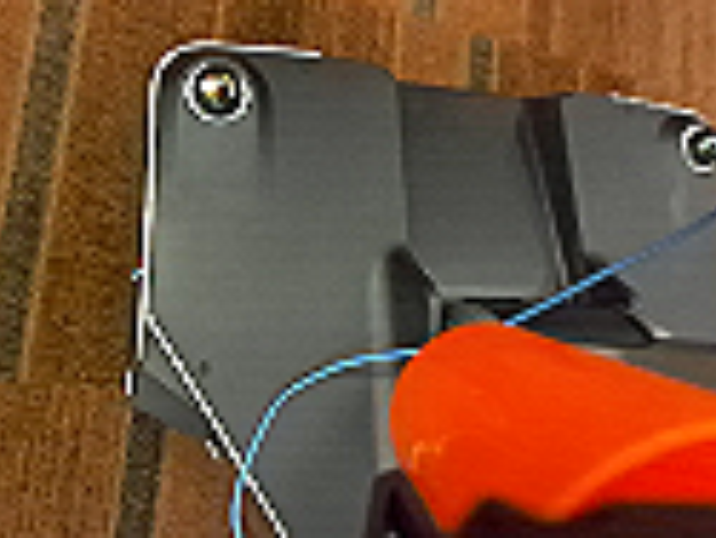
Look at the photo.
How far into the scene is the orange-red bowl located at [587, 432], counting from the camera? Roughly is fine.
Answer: 5 in.
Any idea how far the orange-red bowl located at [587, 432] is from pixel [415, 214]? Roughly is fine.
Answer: 16 in.
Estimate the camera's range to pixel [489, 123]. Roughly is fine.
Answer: 23 in.
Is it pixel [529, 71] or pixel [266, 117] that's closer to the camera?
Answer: Pixel [266, 117].
